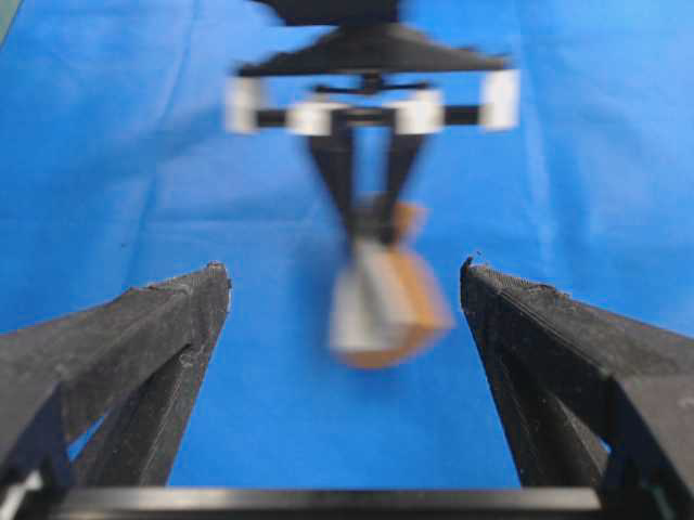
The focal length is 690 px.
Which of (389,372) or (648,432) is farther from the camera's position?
(389,372)

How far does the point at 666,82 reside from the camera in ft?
1.592

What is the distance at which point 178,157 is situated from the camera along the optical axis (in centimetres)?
48.7

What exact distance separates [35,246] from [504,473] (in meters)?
0.323

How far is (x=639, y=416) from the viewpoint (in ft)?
0.287

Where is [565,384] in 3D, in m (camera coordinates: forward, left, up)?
(0.105, -0.035, -0.020)

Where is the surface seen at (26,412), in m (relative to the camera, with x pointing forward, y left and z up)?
(0.089, 0.040, -0.020)

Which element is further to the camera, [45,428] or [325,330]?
[325,330]

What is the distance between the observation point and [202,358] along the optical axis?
0.148 m

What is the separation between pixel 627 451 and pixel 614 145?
407 mm

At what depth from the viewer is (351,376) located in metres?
0.379

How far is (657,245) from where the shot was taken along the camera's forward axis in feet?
1.334

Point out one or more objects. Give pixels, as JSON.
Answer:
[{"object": "sponge", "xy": [385, 310]}]

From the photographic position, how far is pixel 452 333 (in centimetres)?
38.8

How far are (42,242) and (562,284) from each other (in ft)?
1.080

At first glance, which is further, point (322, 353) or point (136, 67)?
point (136, 67)

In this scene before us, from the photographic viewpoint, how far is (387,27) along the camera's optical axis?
1.021 feet

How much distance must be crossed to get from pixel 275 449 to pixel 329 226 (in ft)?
0.481
